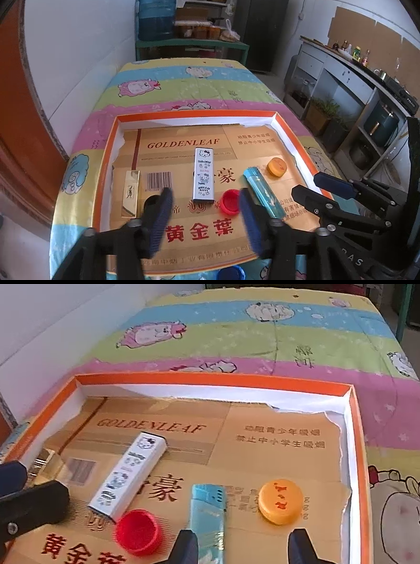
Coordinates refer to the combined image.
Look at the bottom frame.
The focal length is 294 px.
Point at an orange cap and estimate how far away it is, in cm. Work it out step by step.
Position in the image: (281, 502)
Edge pixels: (257, 502), (303, 502)
Span in pixels = 303 - 257 = 46 px
Real span ≈ 3.0 cm
Depth = focal length * real span / span in pixels = 294 * 3.0 / 46 = 19.2 cm
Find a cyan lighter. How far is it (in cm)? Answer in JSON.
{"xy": [207, 547], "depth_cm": 16.8}
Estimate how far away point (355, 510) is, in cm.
18.1
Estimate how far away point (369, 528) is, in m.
0.152
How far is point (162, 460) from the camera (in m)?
0.228
